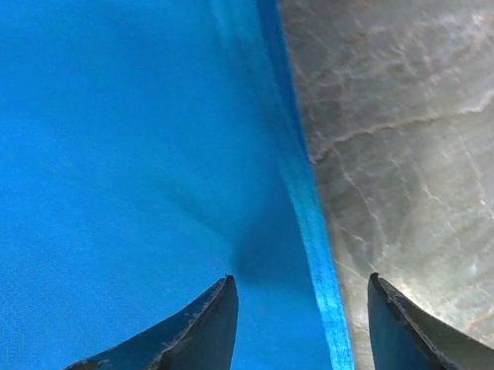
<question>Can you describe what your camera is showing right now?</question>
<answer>A piece of blue fabric lies on a mottled grey-brown surface, with two dark gripper fingertips reaching in from the bottom on either side of its edge.</answer>
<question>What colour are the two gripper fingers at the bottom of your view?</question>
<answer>The gripper fingers are black.</answer>
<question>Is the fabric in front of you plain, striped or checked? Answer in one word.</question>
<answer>Plain</answer>
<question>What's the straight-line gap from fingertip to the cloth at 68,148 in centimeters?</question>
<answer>8.6 cm</answer>
